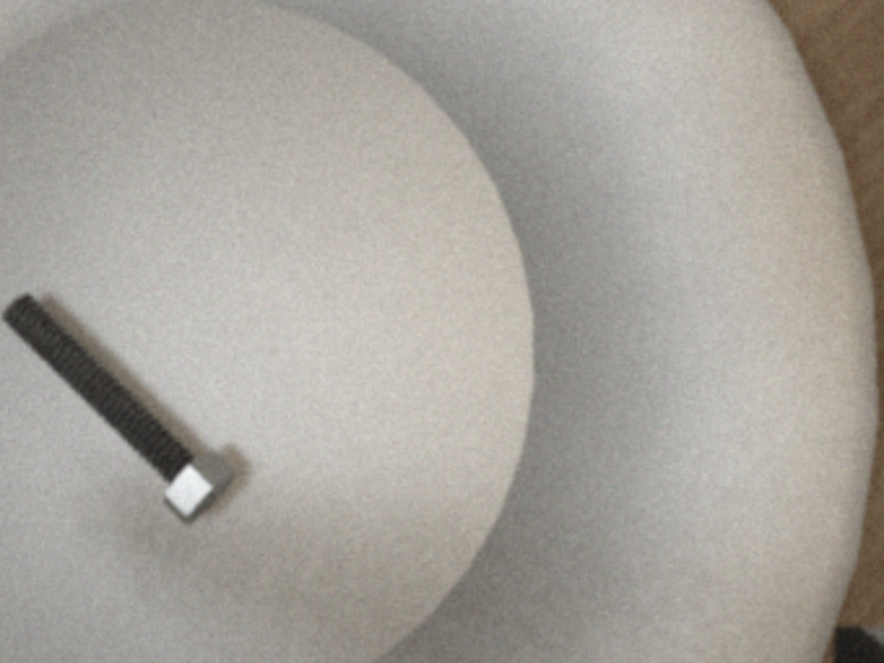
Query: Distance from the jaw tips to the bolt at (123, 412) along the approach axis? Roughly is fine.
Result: Approximately 58mm.
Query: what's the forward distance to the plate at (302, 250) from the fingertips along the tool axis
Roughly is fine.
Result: 62mm from the fingertips.
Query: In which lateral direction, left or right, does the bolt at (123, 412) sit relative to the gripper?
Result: Going by the photo, left.
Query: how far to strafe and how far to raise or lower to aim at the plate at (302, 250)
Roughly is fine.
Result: Shift it 6mm to the right and 31mm up.
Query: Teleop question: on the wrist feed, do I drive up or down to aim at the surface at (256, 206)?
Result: Camera frame says up.
